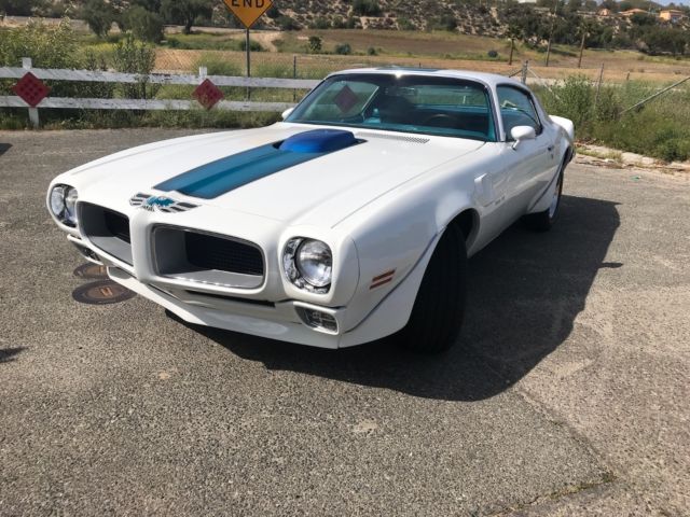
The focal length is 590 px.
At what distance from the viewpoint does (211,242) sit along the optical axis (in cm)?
259

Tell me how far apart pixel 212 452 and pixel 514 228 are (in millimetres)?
4025

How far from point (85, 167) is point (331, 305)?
1.77m

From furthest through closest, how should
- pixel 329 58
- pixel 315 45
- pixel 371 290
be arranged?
1. pixel 315 45
2. pixel 329 58
3. pixel 371 290

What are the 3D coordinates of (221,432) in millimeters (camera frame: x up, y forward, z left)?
(-703, 2389, 499)

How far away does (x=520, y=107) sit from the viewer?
468 cm

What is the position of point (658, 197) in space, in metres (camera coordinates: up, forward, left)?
(0.74, 7.18, -3.80)

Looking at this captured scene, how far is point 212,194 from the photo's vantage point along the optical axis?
260 cm

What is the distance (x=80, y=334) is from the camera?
3.14m

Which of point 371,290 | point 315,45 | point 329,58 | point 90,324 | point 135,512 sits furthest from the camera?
point 315,45

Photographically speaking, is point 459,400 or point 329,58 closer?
point 459,400

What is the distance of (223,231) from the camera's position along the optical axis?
7.67 ft

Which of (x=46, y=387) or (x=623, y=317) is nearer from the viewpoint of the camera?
(x=46, y=387)

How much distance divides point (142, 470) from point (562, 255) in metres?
3.74

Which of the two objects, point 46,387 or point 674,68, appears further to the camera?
point 674,68

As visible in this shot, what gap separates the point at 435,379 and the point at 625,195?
18.0 feet

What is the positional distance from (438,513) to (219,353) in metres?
1.42

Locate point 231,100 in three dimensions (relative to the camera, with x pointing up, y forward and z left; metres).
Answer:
(3.41, 12.78, 2.46)

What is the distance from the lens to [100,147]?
8.81m

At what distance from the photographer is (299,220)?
2.34 meters

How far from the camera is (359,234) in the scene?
2.26 metres

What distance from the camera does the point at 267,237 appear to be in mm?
2287

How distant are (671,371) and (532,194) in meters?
1.74
